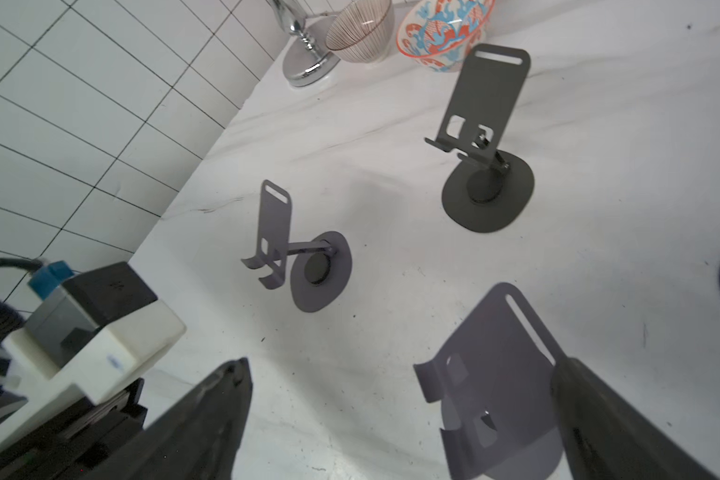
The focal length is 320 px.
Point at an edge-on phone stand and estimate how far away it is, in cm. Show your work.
Position in the image: (323, 263)
Edges: (258, 225), (342, 291)
Apparent size = √((342 − 258)² + (291 − 225)²) = 107 px
Real size ≈ 10.6 cm
Distance from the camera = focal length × real size / apparent size = 320 × 10.6 / 107 = 31.7 cm
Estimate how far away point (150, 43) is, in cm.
59.1
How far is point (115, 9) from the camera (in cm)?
54.4
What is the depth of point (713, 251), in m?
0.205
